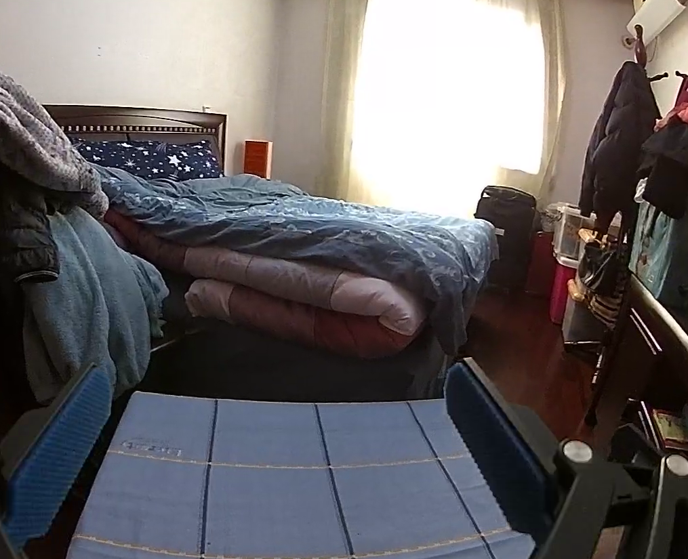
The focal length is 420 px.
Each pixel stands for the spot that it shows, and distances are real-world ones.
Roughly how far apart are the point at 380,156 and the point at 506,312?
162.4 centimetres

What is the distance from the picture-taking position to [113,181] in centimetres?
116.0

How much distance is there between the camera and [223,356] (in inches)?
37.69

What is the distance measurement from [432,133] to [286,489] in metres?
3.117

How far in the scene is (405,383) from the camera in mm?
815

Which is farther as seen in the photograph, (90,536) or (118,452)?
(118,452)

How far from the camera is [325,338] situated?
84.3 cm

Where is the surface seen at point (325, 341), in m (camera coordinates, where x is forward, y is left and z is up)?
(0.844, 0.037, -0.127)

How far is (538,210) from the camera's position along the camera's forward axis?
2933 mm

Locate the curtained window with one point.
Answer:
[451, 94]

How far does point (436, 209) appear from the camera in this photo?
3274 mm

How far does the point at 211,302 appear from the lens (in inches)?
36.93

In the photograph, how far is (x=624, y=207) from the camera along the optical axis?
1508 millimetres

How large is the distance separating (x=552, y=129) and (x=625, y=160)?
1620 mm

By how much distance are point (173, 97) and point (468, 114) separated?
2.239 metres

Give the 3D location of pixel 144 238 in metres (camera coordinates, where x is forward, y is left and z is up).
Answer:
(1.057, 0.553, 0.109)

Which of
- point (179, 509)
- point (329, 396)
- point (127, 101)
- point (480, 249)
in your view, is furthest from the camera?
point (127, 101)

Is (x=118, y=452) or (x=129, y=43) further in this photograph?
(x=129, y=43)
